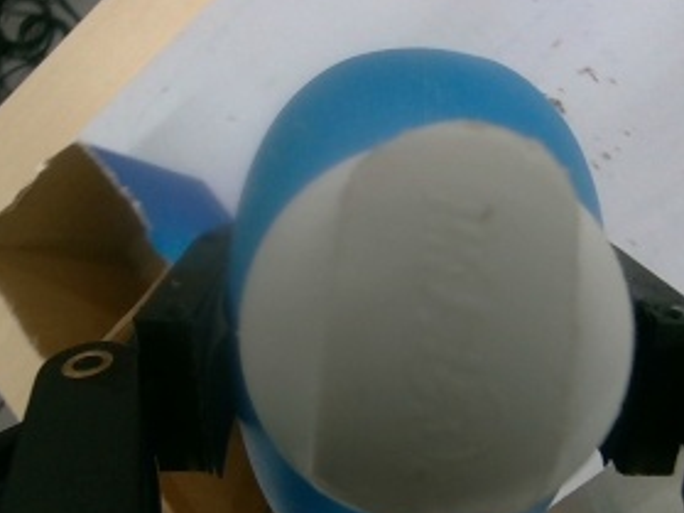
**Question:** For this photo, is the box at [72, 244] or the spot at [114, 430] closer to the camera?
**Answer:** The spot at [114, 430].

**Question:** i need the depth for the bottle at [425, 317]
**Answer:** 6.3 centimeters.

**Question:** Tell me the distance between the box at [72, 244] and the bottle at [425, 317].
**Answer:** 39.6 centimeters.

**Question:** Give the 3D distance separating the spot at [550, 462] and the spot at [410, 283].
**Answer:** 2.8 centimeters.

**Question:** Tell me by how much the spot at [79, 131] is farther from the camera than the spot at [69, 362].
**Answer:** 43.5 centimeters.

**Question:** Determine the distance from the spot at [302, 212] to the spot at [114, 430].
**Answer:** 3.4 centimeters.

**Question:** Determine whether the spot at [302, 212] is located at a distance greater than 4.9 centimeters from the camera. Answer yes or no.
**Answer:** Yes.

